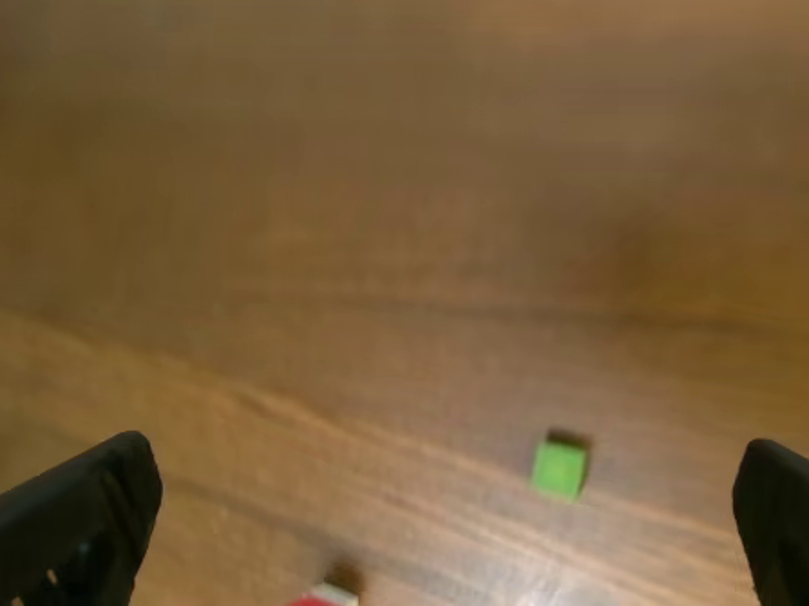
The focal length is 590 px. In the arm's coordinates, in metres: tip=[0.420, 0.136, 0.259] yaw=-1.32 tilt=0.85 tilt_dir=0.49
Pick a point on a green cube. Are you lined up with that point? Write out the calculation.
Green cube: at (556, 465)
Going straight down, the gripper lands at: (561, 480)
Error right in the image: about -0.002 m
Error up in the image: about 0.008 m
Image right, in the arm's axes = (cos(yaw), sin(yaw)) = (cos(-1.32), sin(-1.32)) = (0.248, -0.969)
Image up, in the arm's axes = (-sin(yaw), cos(yaw)) = (0.969, 0.248)
Move = error right * image right + error up * image up = -0.002 * (0.248, -0.969) + 0.008 * (0.969, 0.248) = (0.007, 0.004) m
Goal = tip + move = (0.420, 0.136) + (0.007, 0.004) = (0.427, 0.140) m
Length of the move = sqrt(0.007^2 + 0.004^2) = 0.008 m
Lined up (within 0.02 m)? 0.008 < 0.02, so yes
